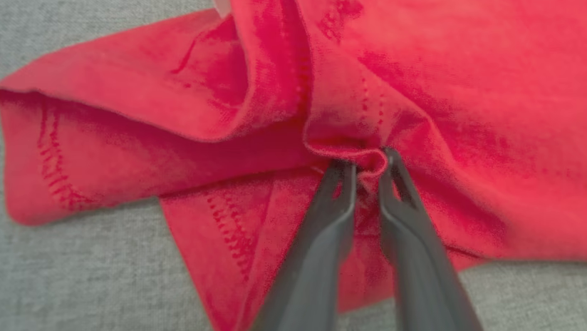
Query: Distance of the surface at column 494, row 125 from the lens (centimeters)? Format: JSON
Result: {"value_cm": 10}
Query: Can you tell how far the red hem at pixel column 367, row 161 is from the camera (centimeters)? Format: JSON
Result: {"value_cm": 9}
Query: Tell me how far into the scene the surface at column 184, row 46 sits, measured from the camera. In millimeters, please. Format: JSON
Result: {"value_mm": 117}
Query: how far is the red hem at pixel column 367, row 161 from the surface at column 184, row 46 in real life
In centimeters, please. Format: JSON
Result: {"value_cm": 7}
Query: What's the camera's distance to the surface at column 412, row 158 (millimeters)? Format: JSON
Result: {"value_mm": 98}
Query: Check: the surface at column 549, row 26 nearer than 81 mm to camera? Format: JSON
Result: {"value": false}
